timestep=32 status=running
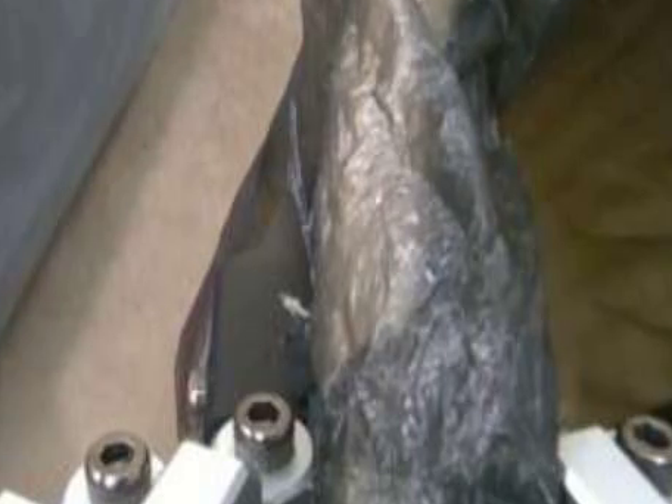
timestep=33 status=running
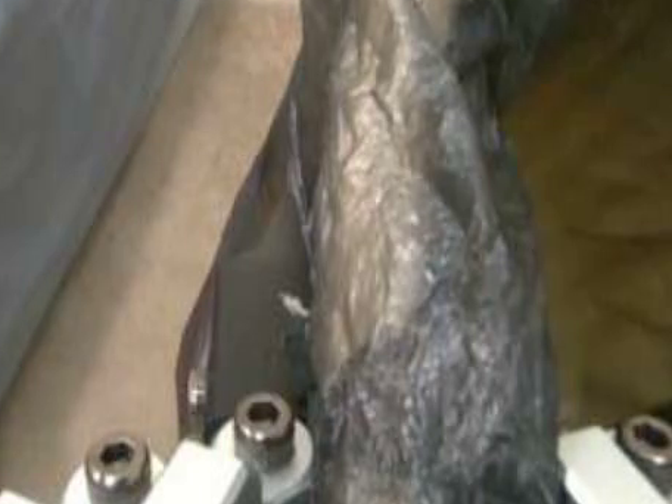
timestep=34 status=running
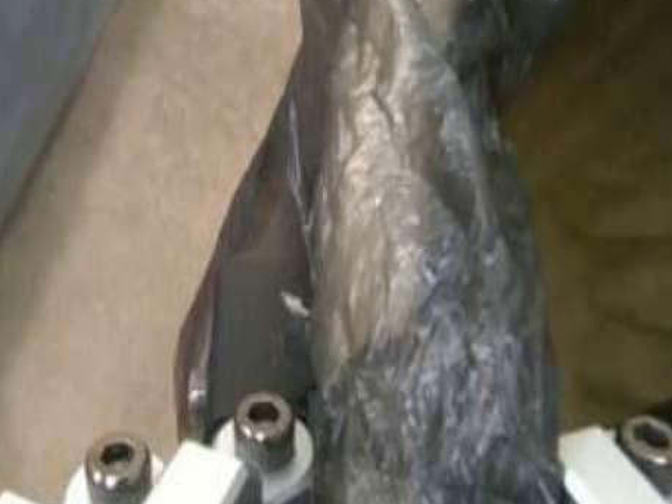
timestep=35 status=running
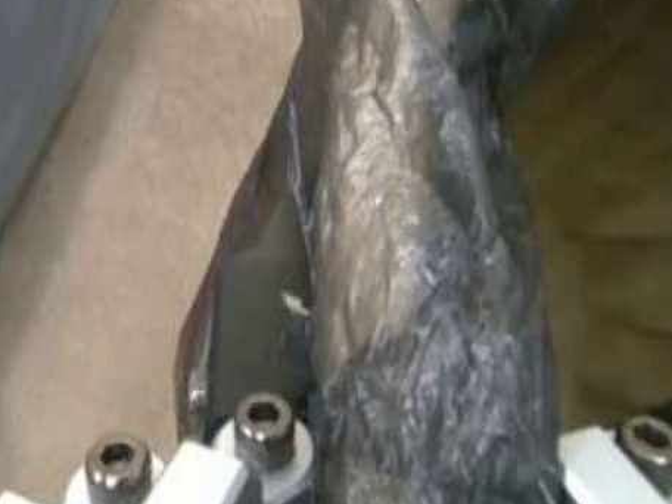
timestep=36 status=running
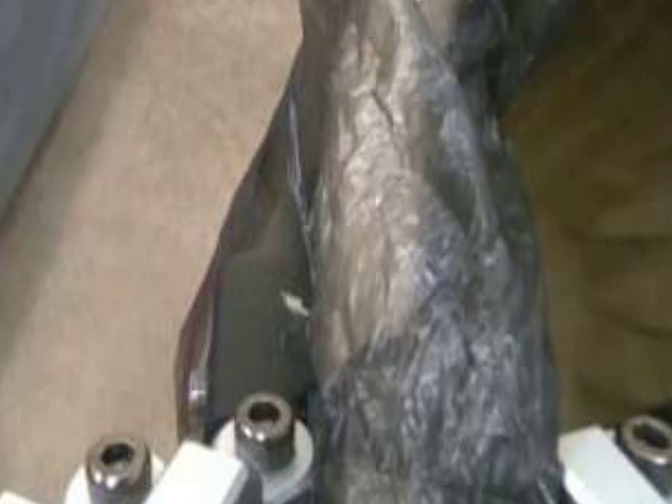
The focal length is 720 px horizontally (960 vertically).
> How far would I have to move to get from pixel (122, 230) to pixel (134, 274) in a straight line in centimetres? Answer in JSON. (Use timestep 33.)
{"estimate_cm": 5.3}
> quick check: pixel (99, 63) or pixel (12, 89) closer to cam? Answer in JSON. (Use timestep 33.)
{"estimate": "pixel (12, 89)"}
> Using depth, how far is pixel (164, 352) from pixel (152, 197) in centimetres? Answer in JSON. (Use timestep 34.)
{"estimate_cm": 14.8}
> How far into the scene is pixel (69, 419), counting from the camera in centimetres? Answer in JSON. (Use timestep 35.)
{"estimate_cm": 59.2}
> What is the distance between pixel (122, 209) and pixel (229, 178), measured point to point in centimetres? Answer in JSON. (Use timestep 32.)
{"estimate_cm": 11.3}
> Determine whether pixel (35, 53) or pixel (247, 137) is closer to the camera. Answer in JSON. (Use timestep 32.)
{"estimate": "pixel (35, 53)"}
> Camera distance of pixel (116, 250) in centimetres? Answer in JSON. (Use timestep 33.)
{"estimate_cm": 75.0}
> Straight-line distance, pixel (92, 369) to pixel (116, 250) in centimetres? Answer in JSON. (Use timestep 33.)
{"estimate_cm": 12.1}
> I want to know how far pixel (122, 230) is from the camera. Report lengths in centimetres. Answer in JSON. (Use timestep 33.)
{"estimate_cm": 76.4}
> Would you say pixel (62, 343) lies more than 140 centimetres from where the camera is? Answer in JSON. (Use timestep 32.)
{"estimate": false}
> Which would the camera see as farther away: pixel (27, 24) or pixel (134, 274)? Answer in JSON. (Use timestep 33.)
{"estimate": "pixel (134, 274)"}
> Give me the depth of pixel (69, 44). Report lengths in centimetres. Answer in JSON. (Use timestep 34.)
{"estimate_cm": 69.1}
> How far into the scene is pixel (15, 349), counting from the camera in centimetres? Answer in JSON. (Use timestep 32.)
{"estimate_cm": 63.0}
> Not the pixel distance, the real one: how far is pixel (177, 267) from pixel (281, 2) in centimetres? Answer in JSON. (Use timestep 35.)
{"estimate_cm": 35.5}
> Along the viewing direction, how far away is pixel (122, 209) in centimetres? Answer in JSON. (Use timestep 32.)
{"estimate_cm": 72.5}
